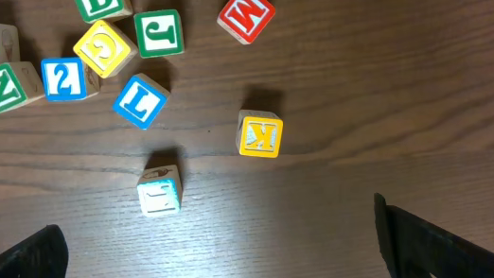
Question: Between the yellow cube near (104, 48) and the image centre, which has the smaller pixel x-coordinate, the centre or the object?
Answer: The object.

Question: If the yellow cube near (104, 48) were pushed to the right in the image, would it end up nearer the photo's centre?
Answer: Yes.

